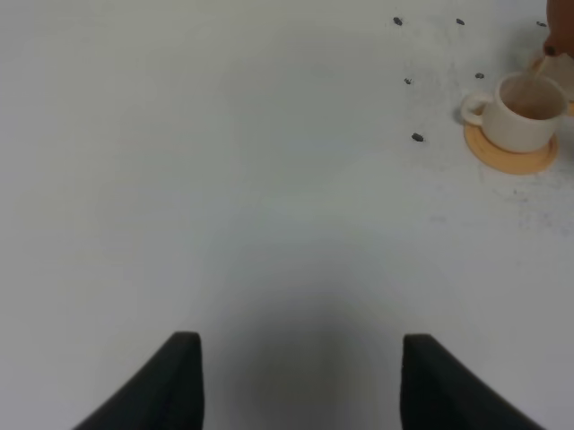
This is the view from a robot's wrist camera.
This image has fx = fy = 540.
How much extra depth does the spot at pixel (482, 112) have over the spot at pixel (325, 335)? -> 3.6 inches.
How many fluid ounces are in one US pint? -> 16 US fluid ounces
Compare the spot at pixel (68, 391) with the spot at pixel (328, 68): which one is closer to the camera? -> The spot at pixel (68, 391).
Say the depth of the spot near (511, 155). -> 16.8 inches.
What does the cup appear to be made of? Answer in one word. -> Ceramic
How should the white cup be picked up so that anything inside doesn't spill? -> Grip it by its handle or sides and lift it slowly while keeping it upright.
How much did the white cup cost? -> I can't tell the cup's price from a photo.
